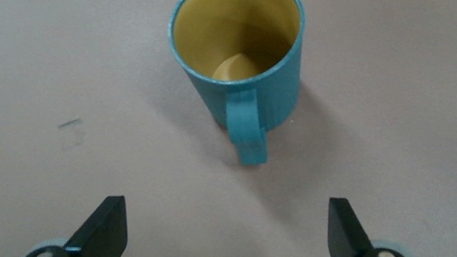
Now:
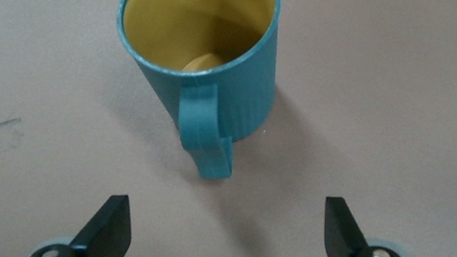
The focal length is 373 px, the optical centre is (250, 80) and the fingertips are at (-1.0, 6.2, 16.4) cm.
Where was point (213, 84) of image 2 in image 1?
[252, 89]
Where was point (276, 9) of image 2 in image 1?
[301, 22]
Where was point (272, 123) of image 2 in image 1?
[298, 113]
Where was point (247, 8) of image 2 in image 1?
[273, 17]
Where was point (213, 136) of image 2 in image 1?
[255, 132]
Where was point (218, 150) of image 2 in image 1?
[259, 142]
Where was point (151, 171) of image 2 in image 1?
[197, 160]
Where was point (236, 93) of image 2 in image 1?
[270, 94]
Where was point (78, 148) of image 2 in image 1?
[132, 142]
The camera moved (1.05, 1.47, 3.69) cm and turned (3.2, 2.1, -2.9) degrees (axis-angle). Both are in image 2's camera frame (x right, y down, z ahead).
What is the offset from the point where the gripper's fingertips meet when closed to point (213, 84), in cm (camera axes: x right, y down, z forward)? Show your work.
Same point in image 1: (252, 89)
Lens distortion: small
Without the rotation = (252, 89) rotated by (-3.2, -2.1, 2.9) degrees = (237, 110)
Disparity in y = 110 - 84 = 26 px
Pixels from centre = 110 - 80 = 30 px
Depth = (focal length × move down - pixels from centre × move ahead) / disparity = (373 × 1.47 - 30 × 3.69) / 26 = (548.31 - 110.7) / 26 = 437.61 / 26 = 16.8 cm
Right of the camera = (x - centre x) × depth / focal length = (213 - 250) × 16.8 / 373 = -1.7 cm
Down from the camera = (y - centre y) × depth / focal length = (84 - 80) × 16.8 / 373 = 0.2 cm
Offset = (right, down, depth) - fingertips = (-1.7, 0.2, 16.8) - (-1.0, 6.2, 16.4) = (-0.7, -6.0, 0.4) cm
Between the fingers? no
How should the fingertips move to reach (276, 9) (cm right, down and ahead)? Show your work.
Same point in image 1: (301, 22)
Lens distortion: small
Without the rotation = (301, 22) rotated by (-3.2, -2.1, 2.9) degrees = (289, 46)
Disparity in y = 46 - 9 = 37 px
Pixels from centre = 46 - 80 = -34 px
Depth = (focal length × move down - pixels from centre × move ahead) / disparity = (373 × 1.47 - (-34) × 3.69) / 37 = (548.31 - (-125.46)) / 37 = 673.77 / 37 = 18.2 cm
Right of the camera = (x - centre x) × depth / focal length = (276 - 250) × 18.2 / 373 = 1.3 cm
Down from the camera = (y - centre y) × depth / focal length = (9 - 80) × 18.2 / 373 = -3.5 cm
Offset = (right, down, depth) - fingertips = (1.3, -3.5, 18.2) - (-1.0, 6.2, 16.4) = (2.3, -9.7, 1.8) cm
Between the fingers? no
